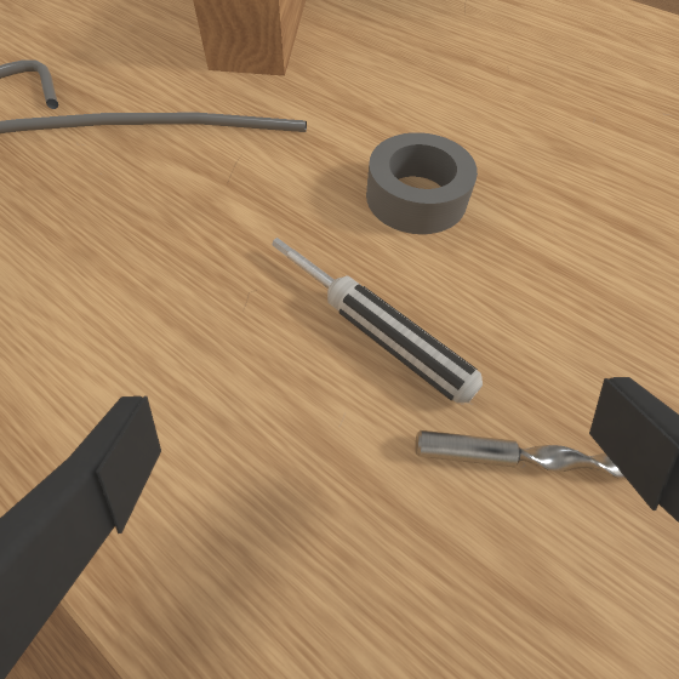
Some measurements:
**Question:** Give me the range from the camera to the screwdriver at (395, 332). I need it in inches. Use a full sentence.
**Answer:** In camera coordinates, the screwdriver at (395, 332) has a depth of 6.7 inches.

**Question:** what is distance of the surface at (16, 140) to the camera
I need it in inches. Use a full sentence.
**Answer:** From where the picture was taken, the surface at (16, 140) is about 9.7 inches away.

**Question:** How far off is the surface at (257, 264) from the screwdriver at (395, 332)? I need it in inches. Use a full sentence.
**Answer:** A straight line from the screwdriver at (395, 332) to the surface at (257, 264) would be 2.9 inches long.

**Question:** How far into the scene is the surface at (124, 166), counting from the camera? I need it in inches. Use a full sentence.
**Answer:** The range from the camera to the surface at (124, 166) is 9.3 inches.

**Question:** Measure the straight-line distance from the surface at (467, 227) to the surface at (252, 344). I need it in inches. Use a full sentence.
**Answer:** The distance from the surface at (467, 227) to the surface at (252, 344) is 4.6 inches.

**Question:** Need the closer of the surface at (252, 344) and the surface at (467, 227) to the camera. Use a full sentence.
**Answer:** Depth-wise, of the surface at (252, 344) and the surface at (467, 227), the nearer is the surface at (252, 344).

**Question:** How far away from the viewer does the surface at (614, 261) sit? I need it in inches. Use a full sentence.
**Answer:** The distance between the lens and the surface at (614, 261) is 8.3 inches.

